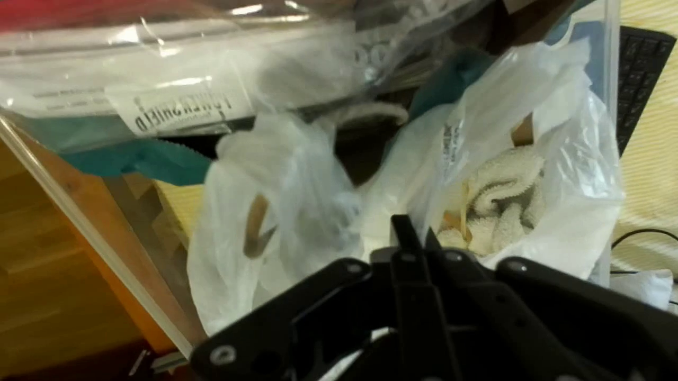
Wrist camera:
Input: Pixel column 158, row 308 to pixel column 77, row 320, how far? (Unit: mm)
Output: 1696 mm
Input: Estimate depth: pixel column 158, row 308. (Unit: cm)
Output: 29.8 cm
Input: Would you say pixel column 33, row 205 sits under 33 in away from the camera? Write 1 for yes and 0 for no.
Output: 0
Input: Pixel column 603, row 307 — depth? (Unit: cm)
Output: 10.0 cm
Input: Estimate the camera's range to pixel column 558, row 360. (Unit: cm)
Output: 7.5 cm
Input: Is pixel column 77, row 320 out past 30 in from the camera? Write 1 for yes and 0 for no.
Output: 1
